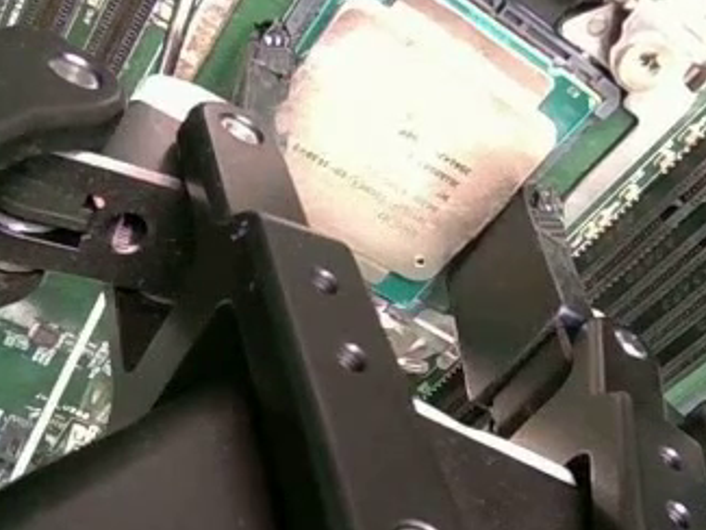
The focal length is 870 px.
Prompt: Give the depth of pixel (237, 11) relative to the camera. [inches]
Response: 5.3 inches

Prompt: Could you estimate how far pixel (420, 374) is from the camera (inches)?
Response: 7.0 inches

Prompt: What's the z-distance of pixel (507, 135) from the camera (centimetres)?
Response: 14.0 centimetres

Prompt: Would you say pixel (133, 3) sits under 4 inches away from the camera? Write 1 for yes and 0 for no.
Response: 0

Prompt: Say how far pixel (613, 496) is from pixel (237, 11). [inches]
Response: 3.5 inches

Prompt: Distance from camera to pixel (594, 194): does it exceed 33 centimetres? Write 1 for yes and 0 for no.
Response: 0

